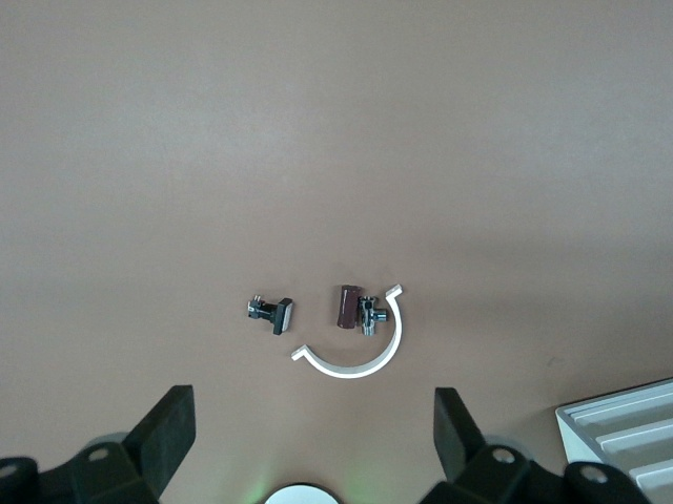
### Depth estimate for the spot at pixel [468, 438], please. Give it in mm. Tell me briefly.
About 117 mm.

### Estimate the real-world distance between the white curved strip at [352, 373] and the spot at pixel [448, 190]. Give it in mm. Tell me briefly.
Just about 312 mm.

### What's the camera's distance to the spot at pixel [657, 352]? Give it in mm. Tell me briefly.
631 mm, roughly.

